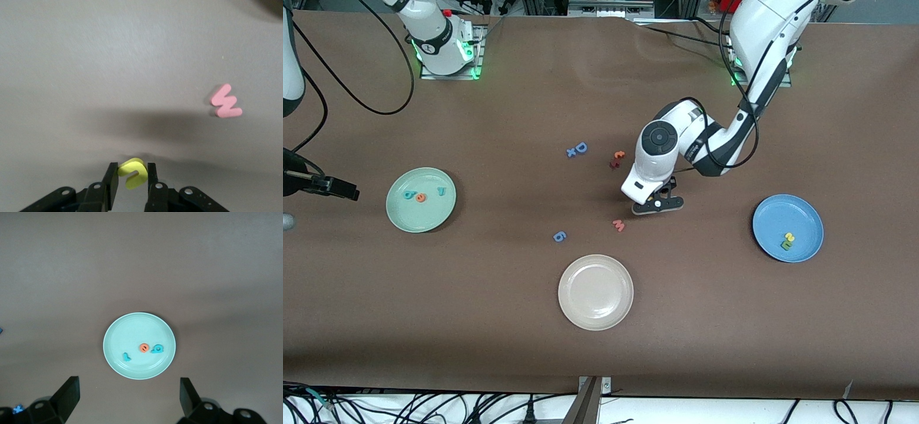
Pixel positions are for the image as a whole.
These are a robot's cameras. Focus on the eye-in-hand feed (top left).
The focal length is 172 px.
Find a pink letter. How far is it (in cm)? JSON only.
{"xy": [226, 101], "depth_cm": 17.4}
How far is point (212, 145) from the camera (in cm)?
18.9
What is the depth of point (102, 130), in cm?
19.1
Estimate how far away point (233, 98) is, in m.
0.173
